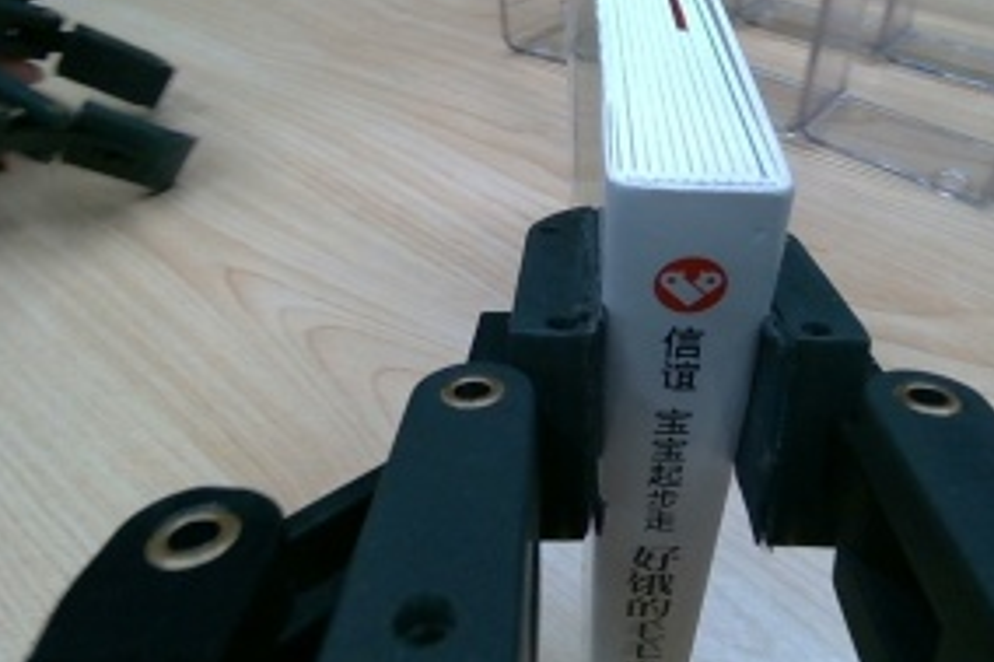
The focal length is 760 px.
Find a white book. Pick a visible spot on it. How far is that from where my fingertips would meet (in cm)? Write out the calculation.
Where the fingertips would meet: at (654, 296), depth ~ 11.2 cm
White book: at (694, 215), depth ~ 7.0 cm
Forward = object depth - fingertip depth = 7.0 - 11.2 = -4.2 cm
Right of the fingertips ~ 0.0 cm
Down from the fingertips ~ -1.0 cm
Straight-line distance = sqrt(forward**2 + right**2 + down**2) = sqrt((-4.2)**2 + 0.0**2 + (-1.0)**2) = 4.3 cm
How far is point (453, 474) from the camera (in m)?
0.061
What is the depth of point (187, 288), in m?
0.247
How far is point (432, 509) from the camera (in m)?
0.057
